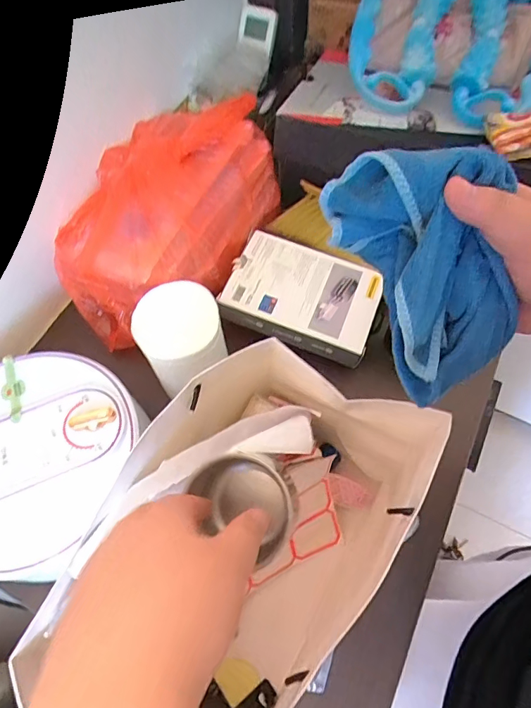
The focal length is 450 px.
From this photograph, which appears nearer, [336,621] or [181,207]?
[336,621]

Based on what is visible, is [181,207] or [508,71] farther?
[508,71]

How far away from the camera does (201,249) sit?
0.495m

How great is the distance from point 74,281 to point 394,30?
0.468 metres

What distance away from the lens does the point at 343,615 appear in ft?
1.398

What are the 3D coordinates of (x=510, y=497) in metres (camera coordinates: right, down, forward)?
(0.664, 0.388, 1.214)

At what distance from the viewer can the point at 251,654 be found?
1.316ft

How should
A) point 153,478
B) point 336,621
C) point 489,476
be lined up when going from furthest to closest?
point 489,476, point 336,621, point 153,478

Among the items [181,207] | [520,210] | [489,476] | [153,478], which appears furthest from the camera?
[489,476]

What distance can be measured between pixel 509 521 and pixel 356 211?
126.6cm

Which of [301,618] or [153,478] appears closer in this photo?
[153,478]

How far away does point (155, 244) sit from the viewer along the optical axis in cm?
47.2

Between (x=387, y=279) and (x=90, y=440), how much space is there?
0.290 metres

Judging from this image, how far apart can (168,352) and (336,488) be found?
207mm

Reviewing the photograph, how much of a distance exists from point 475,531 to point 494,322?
112.1cm

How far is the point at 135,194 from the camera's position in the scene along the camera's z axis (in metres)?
0.479

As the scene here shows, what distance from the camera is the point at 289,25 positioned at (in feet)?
2.166

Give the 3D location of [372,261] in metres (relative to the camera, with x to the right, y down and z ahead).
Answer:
(0.063, -0.054, 0.262)

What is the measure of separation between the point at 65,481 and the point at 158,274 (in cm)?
21.5

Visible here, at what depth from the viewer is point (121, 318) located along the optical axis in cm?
50.4

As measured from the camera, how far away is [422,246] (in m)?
0.221

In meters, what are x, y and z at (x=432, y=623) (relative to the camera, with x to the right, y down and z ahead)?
(0.168, 0.271, 0.450)

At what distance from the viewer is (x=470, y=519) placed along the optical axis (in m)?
1.183
